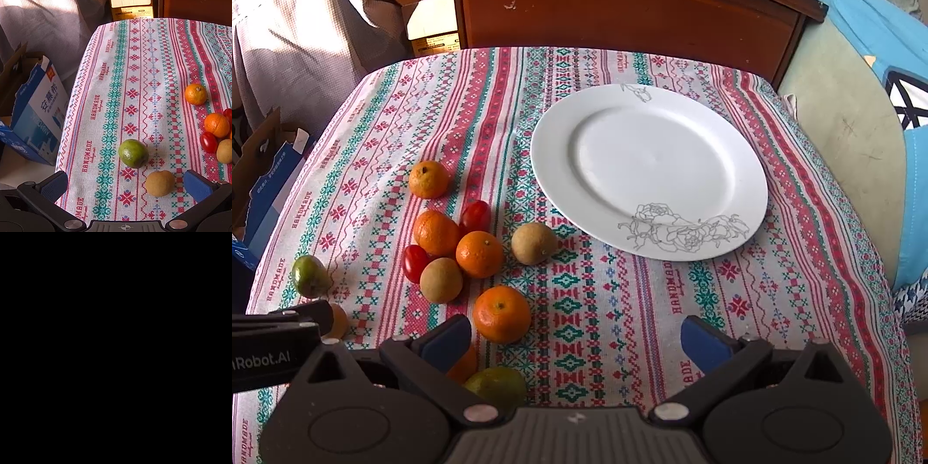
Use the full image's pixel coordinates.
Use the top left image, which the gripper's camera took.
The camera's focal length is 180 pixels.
### how wide is the green fruit seen at <133, 153>, more than 2 cm?
Yes

### closer one? the brown kiwi seen at <159, 183> / the patterned tablecloth seen at <138, 78>
brown kiwi

### Estimate how far from the lens the green fruit seen at <133, 153> is. Use cm. Leave out the unit.
17.9

### distance from the patterned tablecloth seen at <138, 78> to the brown kiwi seen at <159, 183>? Use cm. Leave out the unit.
16.6

